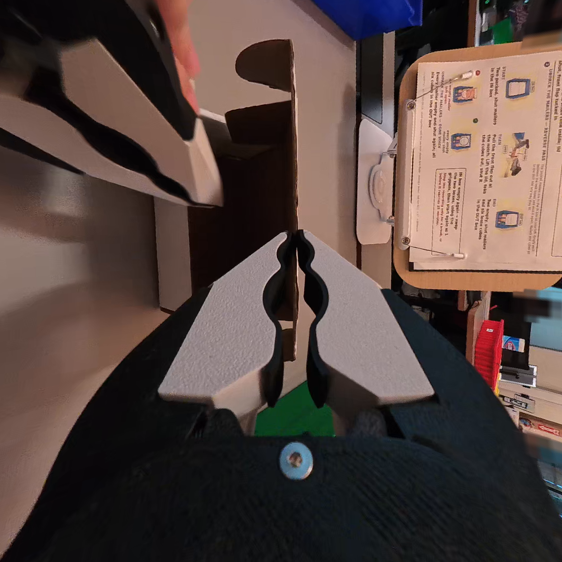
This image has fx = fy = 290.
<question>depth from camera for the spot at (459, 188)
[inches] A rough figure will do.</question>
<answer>16 inches</answer>
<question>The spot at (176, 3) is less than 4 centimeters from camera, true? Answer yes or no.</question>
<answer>No</answer>
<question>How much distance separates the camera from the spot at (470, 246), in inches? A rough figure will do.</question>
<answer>16 inches</answer>
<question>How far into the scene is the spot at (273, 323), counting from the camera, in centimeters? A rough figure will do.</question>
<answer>8 centimeters</answer>
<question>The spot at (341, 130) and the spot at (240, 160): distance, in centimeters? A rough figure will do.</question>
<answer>27 centimeters</answer>
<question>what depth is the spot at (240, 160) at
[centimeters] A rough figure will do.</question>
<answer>25 centimeters</answer>
